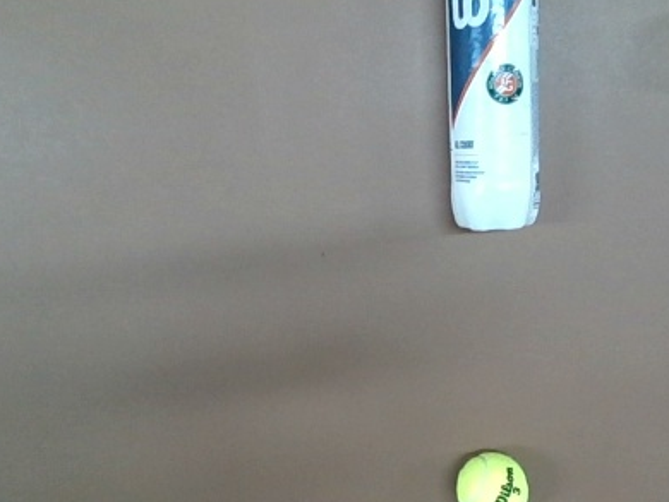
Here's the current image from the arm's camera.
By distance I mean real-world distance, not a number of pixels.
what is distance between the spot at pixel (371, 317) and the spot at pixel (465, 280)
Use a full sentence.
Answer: The straight-line distance between the spot at pixel (371, 317) and the spot at pixel (465, 280) is 96 mm.
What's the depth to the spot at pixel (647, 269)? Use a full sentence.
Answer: In this image, the depth of the spot at pixel (647, 269) is roughly 586 mm.
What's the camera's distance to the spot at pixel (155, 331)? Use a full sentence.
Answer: The distance between the lens and the spot at pixel (155, 331) is 659 mm.
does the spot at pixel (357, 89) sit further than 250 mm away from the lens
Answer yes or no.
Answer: yes
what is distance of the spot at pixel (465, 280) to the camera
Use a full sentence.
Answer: The distance between the lens and the spot at pixel (465, 280) is 611 mm.
